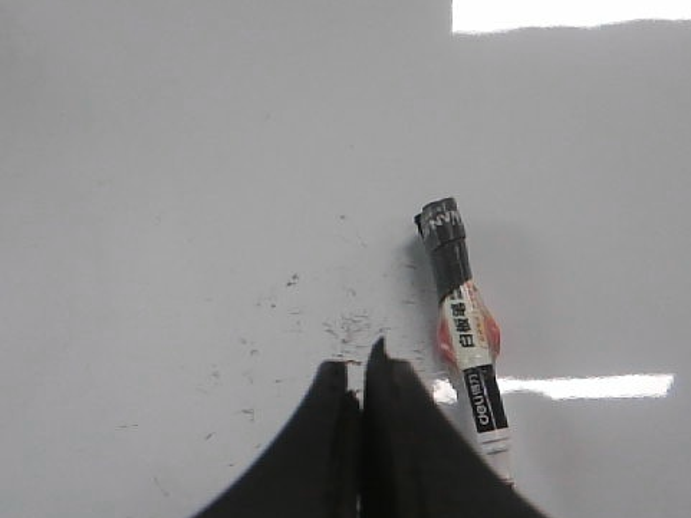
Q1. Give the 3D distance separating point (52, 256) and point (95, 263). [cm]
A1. About 2.3 cm.

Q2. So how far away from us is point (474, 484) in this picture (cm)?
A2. About 7.6 cm.

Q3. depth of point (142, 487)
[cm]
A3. About 33.3 cm.

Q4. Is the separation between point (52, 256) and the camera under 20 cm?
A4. No.

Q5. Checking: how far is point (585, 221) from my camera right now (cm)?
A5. About 35.1 cm.

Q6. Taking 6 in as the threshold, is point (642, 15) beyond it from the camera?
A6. Yes.

